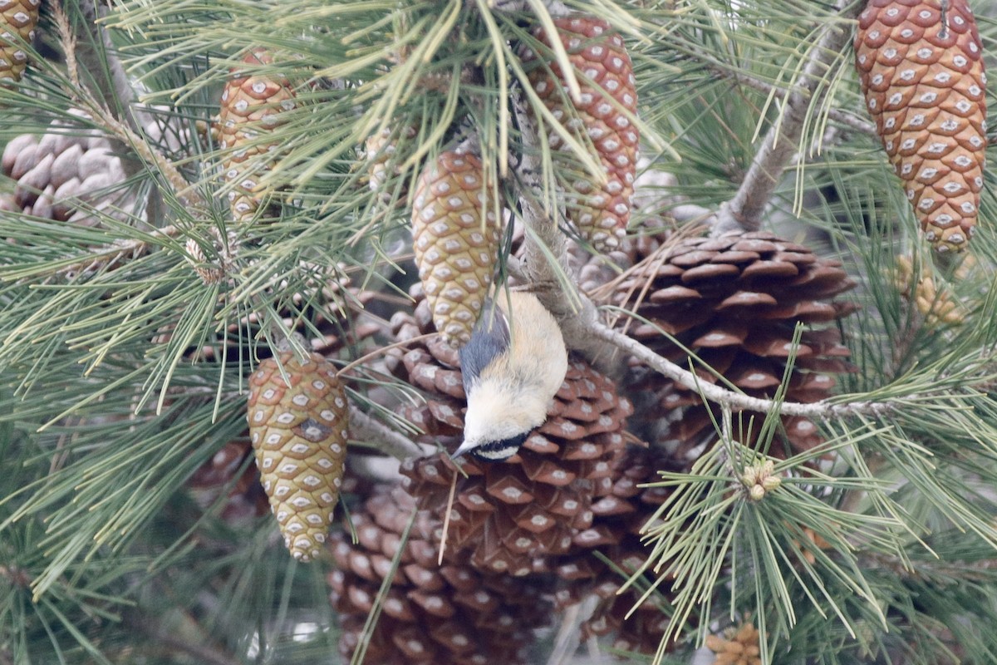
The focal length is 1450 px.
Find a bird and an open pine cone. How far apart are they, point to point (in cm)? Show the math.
Bird: at (508, 374), depth ≈ 66.6 cm
Open pine cone: at (737, 327), depth ≈ 68.5 cm
Gap in the image plane ≈ 11.0 cm
Depth gap = 68.5 - 66.6 = 1.9 cm
Total distance = √(gap in the image plane² + depth gap²) = √(11.0² + 1.9²) = 11.2 cm
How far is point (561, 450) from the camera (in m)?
0.675
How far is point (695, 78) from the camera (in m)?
0.682
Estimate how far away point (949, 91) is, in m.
0.552
